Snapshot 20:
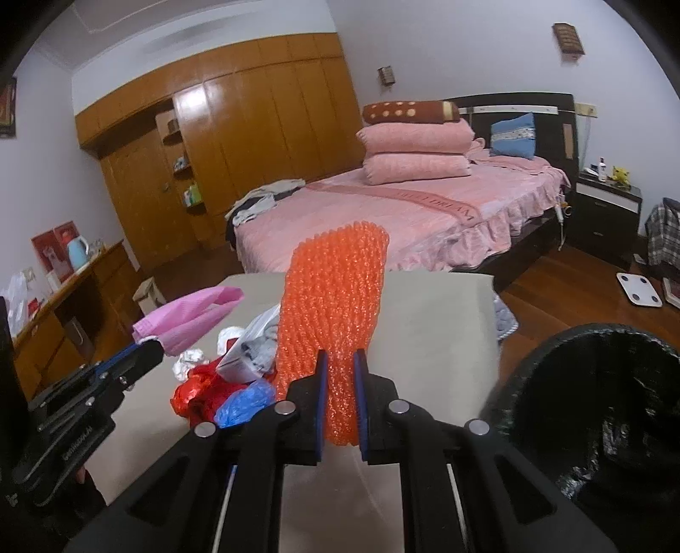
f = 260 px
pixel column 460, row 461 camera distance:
0.2 feet
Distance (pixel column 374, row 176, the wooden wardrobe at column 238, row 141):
7.2 feet
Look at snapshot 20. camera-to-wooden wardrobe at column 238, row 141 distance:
8.5 feet
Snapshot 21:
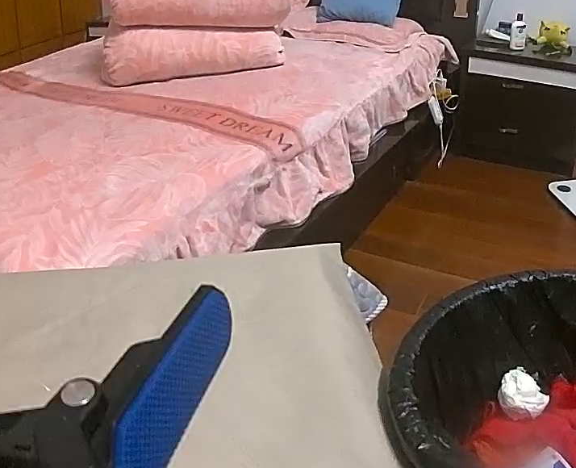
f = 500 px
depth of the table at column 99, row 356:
1.6 feet
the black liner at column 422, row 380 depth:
1.4 feet
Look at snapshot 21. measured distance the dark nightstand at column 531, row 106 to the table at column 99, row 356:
5.8 feet
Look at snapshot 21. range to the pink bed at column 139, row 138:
3.6 feet
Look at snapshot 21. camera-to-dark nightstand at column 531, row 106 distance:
5.5 feet
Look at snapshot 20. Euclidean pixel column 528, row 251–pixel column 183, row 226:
12.6 feet
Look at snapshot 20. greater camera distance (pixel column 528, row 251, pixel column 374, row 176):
Pixel column 374, row 176
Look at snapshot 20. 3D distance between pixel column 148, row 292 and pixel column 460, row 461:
7.3 feet
